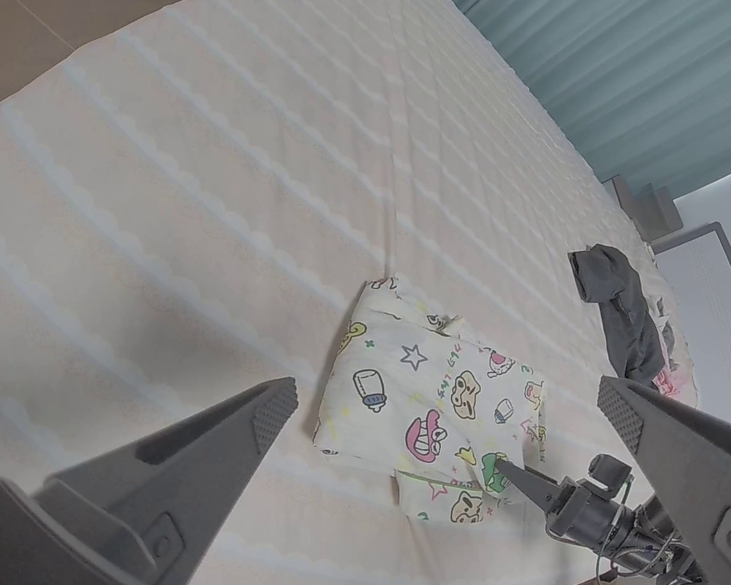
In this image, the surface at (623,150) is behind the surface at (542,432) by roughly 83.7 centimeters.
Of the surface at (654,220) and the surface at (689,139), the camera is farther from the surface at (654,220).
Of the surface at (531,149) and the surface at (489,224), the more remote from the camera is the surface at (531,149).
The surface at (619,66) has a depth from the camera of 88.0 centimeters.
